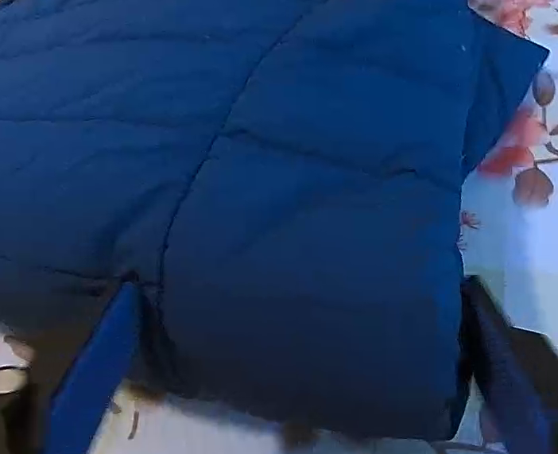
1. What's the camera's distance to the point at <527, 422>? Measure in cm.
7.4
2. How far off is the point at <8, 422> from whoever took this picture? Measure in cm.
6.9
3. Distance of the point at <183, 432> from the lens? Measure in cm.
15.0
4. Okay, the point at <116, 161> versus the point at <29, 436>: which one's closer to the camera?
point at <29, 436>
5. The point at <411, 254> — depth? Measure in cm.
10.5
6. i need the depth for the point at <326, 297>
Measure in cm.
10.5
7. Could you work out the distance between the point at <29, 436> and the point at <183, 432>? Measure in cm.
8.7
